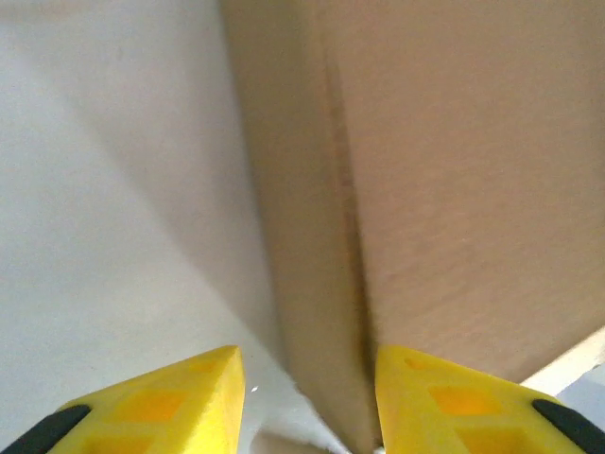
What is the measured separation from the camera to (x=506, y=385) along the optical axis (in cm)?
6.9

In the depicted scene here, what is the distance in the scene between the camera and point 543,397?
0.211ft

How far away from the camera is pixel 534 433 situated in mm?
55

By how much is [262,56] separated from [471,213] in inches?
3.26

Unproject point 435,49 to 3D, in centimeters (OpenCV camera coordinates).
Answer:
(4.1, -5.5, 11.5)

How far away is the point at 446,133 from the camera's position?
0.118m

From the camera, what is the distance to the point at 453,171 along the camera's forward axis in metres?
0.120

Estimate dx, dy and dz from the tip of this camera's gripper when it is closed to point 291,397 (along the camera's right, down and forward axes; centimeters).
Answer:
(-0.6, 3.5, 5.8)

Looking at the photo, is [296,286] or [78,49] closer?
[78,49]

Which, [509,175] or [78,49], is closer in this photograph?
[78,49]

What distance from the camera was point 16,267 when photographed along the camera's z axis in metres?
0.100

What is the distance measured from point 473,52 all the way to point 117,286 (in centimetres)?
13.7

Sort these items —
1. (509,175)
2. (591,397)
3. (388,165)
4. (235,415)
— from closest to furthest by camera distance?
(235,415) < (388,165) < (509,175) < (591,397)

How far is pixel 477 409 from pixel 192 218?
3.67 inches

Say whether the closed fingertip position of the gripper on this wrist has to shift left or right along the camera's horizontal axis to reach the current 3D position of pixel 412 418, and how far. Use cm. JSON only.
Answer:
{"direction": "right", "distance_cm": 1.7}

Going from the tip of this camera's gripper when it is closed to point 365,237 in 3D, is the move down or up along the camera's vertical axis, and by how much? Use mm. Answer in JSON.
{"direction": "up", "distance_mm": 32}

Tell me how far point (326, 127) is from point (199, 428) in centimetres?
7.2

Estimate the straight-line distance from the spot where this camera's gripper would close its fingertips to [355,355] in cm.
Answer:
1.7

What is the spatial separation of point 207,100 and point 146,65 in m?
0.019

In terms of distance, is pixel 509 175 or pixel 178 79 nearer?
pixel 178 79

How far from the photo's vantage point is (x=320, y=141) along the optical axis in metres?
0.096

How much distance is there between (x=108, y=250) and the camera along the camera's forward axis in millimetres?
110

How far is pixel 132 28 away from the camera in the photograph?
10.4 cm

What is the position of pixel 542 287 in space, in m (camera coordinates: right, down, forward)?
(0.092, 0.023, 0.142)

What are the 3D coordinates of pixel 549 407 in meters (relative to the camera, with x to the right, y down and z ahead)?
(0.041, 0.030, 0.061)

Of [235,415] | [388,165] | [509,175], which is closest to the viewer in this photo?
[235,415]

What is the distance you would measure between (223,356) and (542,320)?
12.5cm
